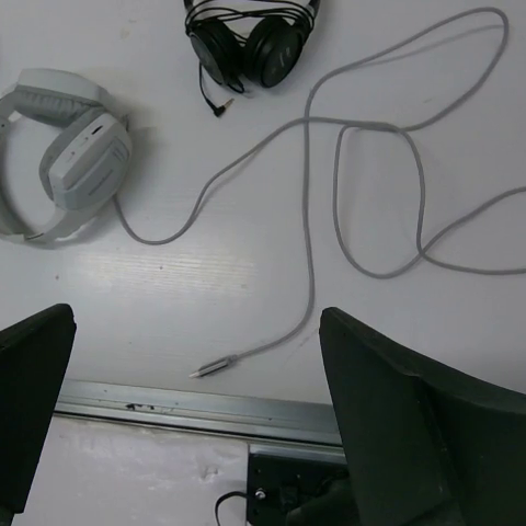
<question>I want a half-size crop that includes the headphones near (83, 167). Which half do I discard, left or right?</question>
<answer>right</answer>
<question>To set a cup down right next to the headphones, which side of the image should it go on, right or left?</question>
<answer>left</answer>
